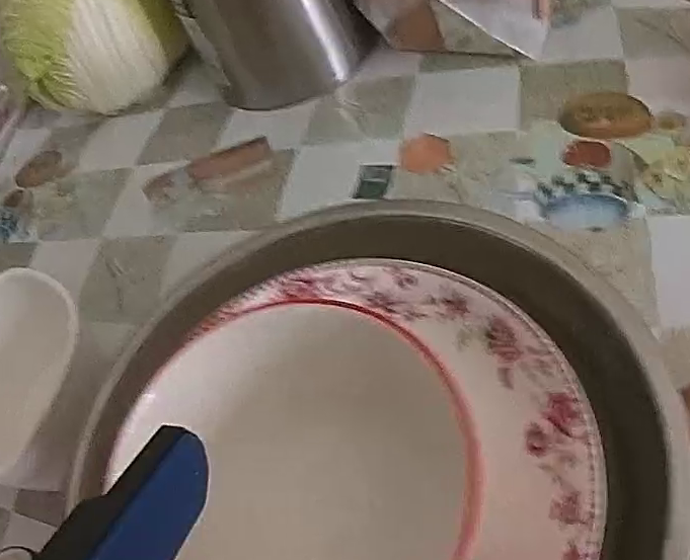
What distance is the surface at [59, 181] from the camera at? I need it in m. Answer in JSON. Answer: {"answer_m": 0.452}
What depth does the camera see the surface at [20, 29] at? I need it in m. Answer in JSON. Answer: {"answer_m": 0.376}
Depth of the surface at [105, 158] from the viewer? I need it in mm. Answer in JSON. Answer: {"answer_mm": 447}
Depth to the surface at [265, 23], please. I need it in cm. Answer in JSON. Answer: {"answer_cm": 36.5}
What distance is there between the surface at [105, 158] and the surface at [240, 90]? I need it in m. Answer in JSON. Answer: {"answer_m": 0.123}
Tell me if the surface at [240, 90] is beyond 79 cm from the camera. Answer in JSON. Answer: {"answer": false}
